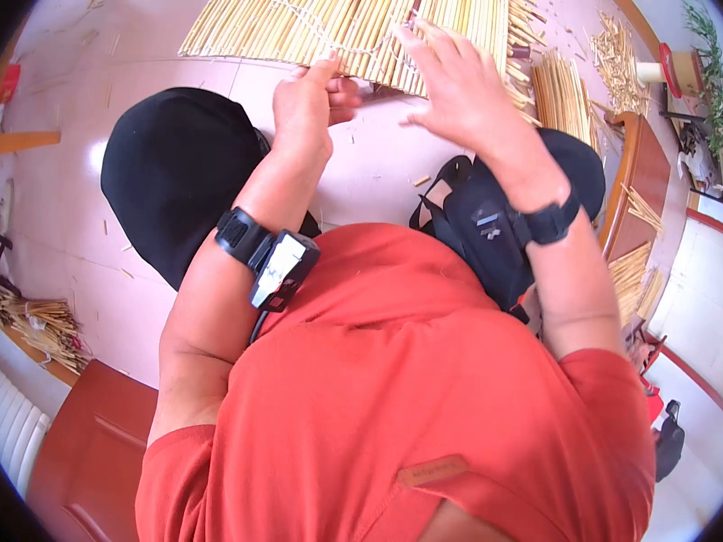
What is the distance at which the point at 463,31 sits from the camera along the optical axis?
224 millimetres

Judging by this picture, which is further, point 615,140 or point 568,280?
point 615,140

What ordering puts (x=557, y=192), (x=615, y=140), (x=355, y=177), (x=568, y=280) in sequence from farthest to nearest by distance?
(x=615, y=140), (x=355, y=177), (x=568, y=280), (x=557, y=192)

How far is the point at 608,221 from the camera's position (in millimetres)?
677

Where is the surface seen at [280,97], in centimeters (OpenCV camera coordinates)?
(-7.6, -15.6, 20.8)

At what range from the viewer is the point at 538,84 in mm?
545

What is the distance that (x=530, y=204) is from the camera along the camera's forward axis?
0.204 m

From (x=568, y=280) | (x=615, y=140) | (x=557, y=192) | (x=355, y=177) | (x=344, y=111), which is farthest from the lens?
(x=615, y=140)

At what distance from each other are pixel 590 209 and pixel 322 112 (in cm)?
32.1

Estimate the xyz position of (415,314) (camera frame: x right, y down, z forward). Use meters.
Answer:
(0.045, 0.036, 0.226)

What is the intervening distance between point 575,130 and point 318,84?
873 millimetres

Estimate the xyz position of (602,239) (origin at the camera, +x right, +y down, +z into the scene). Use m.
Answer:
(0.837, -0.101, 0.691)

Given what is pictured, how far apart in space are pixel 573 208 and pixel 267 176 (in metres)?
0.272

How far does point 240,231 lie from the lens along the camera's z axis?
0.210m

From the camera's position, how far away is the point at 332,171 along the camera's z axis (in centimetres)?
60.7

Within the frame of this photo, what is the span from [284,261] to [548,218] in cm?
22.4

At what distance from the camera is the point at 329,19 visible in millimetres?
207

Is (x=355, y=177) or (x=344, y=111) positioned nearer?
(x=344, y=111)

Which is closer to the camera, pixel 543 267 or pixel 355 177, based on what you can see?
pixel 543 267

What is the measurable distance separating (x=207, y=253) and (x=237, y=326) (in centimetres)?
6.8

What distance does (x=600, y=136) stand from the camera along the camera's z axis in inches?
26.38

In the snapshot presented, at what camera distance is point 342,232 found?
12.37 inches

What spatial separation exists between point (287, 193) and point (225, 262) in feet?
0.258
